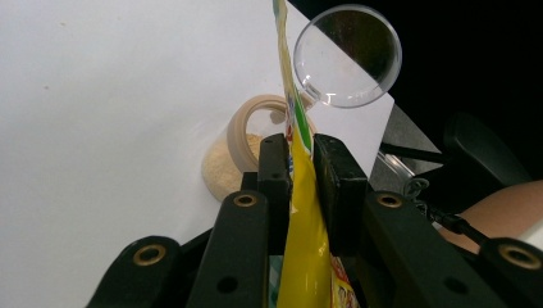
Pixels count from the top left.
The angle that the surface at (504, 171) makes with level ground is 4 deg.
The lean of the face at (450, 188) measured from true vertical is 19 deg.
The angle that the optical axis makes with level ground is 55 deg.
